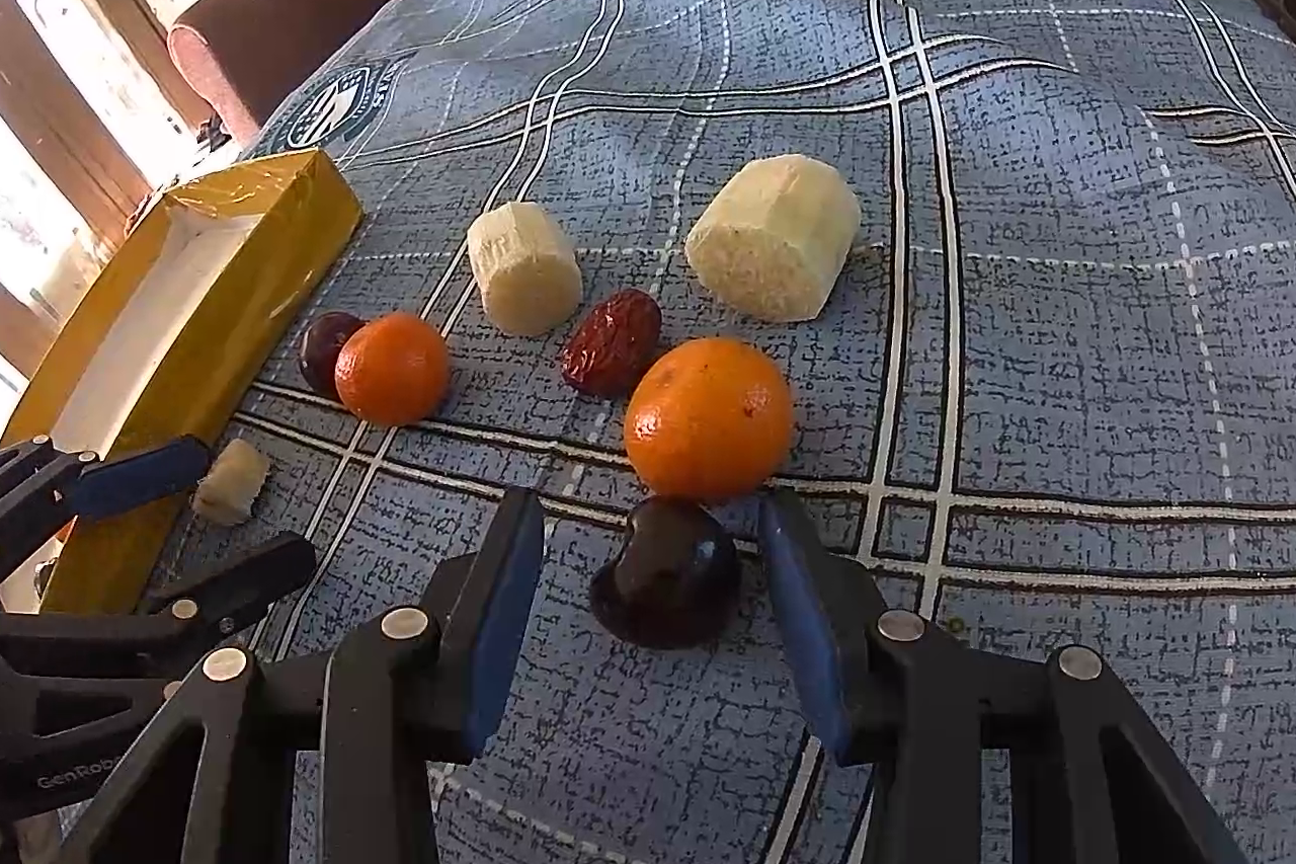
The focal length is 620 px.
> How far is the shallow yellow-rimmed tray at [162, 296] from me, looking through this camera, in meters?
0.315 meters from the camera.
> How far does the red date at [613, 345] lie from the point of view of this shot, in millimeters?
Close to 150 millimeters.
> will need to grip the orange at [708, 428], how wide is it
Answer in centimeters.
About 3.3 centimeters across.
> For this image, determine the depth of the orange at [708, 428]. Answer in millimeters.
The camera is 114 millimeters from the orange at [708, 428].
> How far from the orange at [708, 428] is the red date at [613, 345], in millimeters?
They're about 44 millimeters apart.
